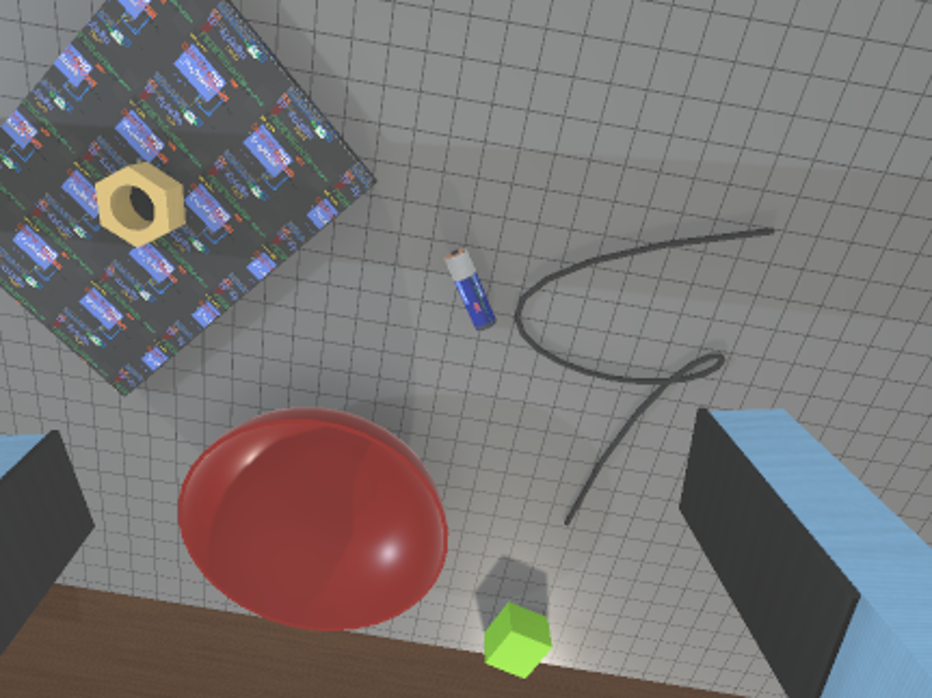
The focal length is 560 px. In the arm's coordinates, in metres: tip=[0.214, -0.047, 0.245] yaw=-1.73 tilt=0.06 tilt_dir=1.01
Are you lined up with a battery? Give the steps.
Battery: at (470, 288)
Going straight down, the gripper lands at: (437, 192)
Gap right in the picture ≈ 0.018 m
Gap up in the picture ≈ -0.054 m
Picture right, in the arm's axes = (cos(yaw), sin(yaw)) = (cos(-1.73), sin(-1.73)) = (-0.159, -0.987)
Picture up, in the arm's axes = (-sin(yaw), cos(yaw)) = (0.987, -0.159)
Move = gap right * picture right + gap up * picture up = 0.018 * (-0.159, -0.987) + (-0.054) * (0.987, -0.159) = (-0.056, -0.009) m
Target = tip + move = (0.214, -0.047) + (-0.056, -0.009) = (0.158, -0.056) m
Distance to move = sqrt((-0.056)^2 + (-0.009)^2) = 0.057 m
Lined up (within 0.02 m)? 0.057 >= 0.02, so no
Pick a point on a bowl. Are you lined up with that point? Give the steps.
Bowl: at (314, 519)
Going straight down, the gripper lands at: (437, 192)
Gap right in the picture ≈ -0.102 m
Gap up in the picture ≈ -0.238 m
Picture right, in the arm's axes = (cos(yaw), sin(yaw)) = (cos(-1.73), sin(-1.73)) = (-0.159, -0.987)
Picture up, in the arm's axes = (-sin(yaw), cos(yaw)) = (0.987, -0.159)
Move = gap right * picture right + gap up * picture up = -0.102 * (-0.159, -0.987) + (-0.238) * (0.987, -0.159) = (-0.219, 0.139) m
Target = tip + move = (0.214, -0.047) + (-0.219, 0.139) = (-0.005, 0.092) m
Distance to move = sqrt((-0.219)^2 + 0.139^2) = 0.259 m
Lined up (within 0.02 m)? 0.259 >= 0.02, so no
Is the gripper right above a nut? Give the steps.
Nut: at (124, 210)
Going straight down, the gripper lands at: (437, 192)
Gap right in the picture ≈ -0.176 m
Gap up in the picture ≈ 0.001 m
Picture right, in the arm's axes = (cos(yaw), sin(yaw)) = (cos(-1.73), sin(-1.73)) = (-0.159, -0.987)
Picture up, in the arm's axes = (-sin(yaw), cos(yaw)) = (0.987, -0.159)
Move = gap right * picture right + gap up * picture up = -0.176 * (-0.159, -0.987) + 0.001 * (0.987, -0.159) = (0.029, 0.174) m
Target = tip + move = (0.214, -0.047) + (0.029, 0.174) = (0.243, 0.127) m
Distance to move = sqrt(0.029^2 + 0.174^2) = 0.176 m
Lined up (within 0.02 m)? 0.176 >= 0.02, so no
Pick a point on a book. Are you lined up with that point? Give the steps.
Book: at (178, 117)
Going straight down, the gripper lands at: (437, 192)
Gap right in the picture ≈ -0.138 m
Gap up in the picture ≈ 0.048 m
Picture right, in the arm's axes = (cos(yaw), sin(yaw)) = (cos(-1.73), sin(-1.73)) = (-0.159, -0.987)
Picture up, in the arm's axes = (-sin(yaw), cos(yaw)) = (0.987, -0.159)
Move = gap right * picture right + gap up * picture up = -0.138 * (-0.159, -0.987) + 0.048 * (0.987, -0.159) = (0.069, 0.129) m
Target = tip + move = (0.214, -0.047) + (0.069, 0.129) = (0.283, 0.082) m
Distance to move = sqrt(0.069^2 + 0.129^2) = 0.146 m
Lined up (within 0.02 m)? 0.146 >= 0.02, so no
